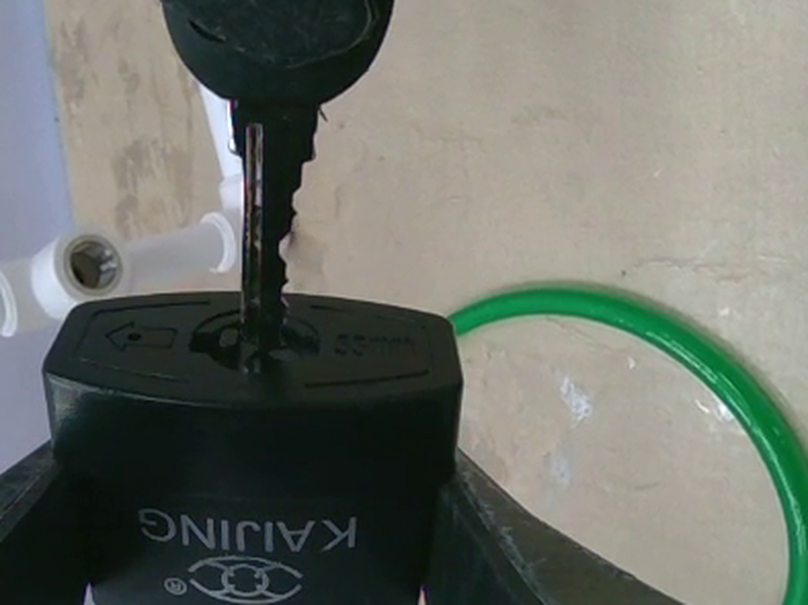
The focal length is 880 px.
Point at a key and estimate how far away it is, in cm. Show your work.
Location: (269, 128)
Edges: (274, 107), (274, 349)
Span in pixels = 349 - 107 = 242 px
True span ≈ 3.2 cm
Distance = focal length × true span / span in pixels = 880 × 3.2 / 242 = 11.6 cm
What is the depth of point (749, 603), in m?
0.35
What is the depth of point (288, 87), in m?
0.10
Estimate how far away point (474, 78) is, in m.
0.39
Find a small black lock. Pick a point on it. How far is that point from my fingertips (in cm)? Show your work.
Where the fingertips would meet: at (257, 450), depth ≈ 14.8 cm
Small black lock: at (263, 472), depth ≈ 11.3 cm
Forward = object depth - fingertip depth = 11.3 - 14.8 = -3.5 cm
Right of the fingertips ≈ 0.3 cm
Down from the fingertips ≈ -0.3 cm
Distance = √(forward² + right² + down²) = √((-3.5)² + 0.3² + (-0.3)²) = 3.5 cm
